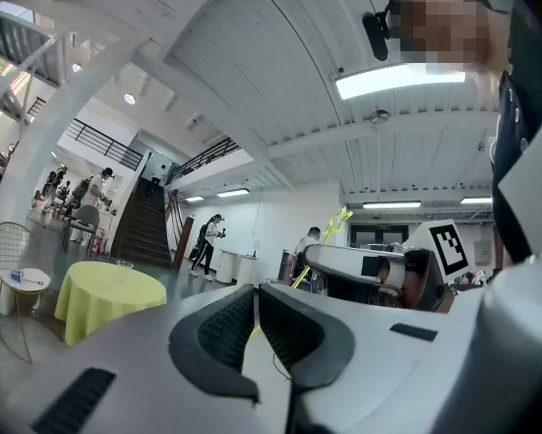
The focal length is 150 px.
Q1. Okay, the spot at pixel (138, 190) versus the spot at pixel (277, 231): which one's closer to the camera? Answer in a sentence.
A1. The spot at pixel (277, 231) is in front.

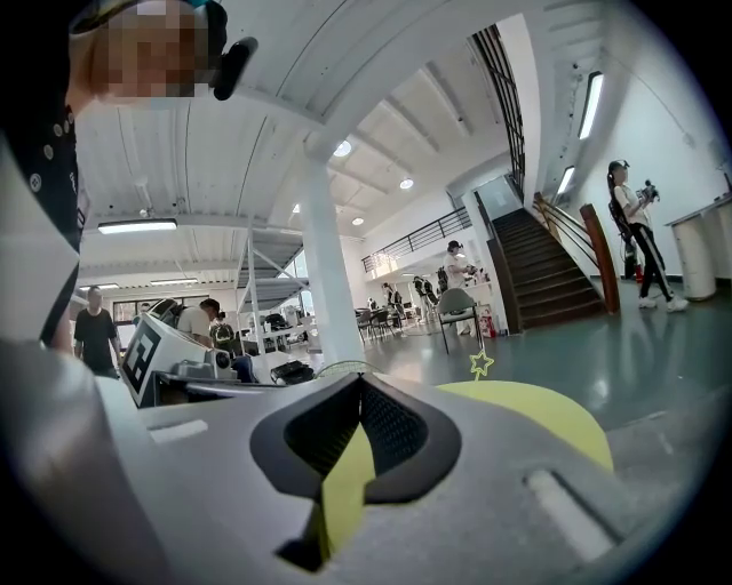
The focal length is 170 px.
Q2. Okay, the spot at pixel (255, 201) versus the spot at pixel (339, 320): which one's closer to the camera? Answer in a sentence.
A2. The spot at pixel (339, 320) is in front.

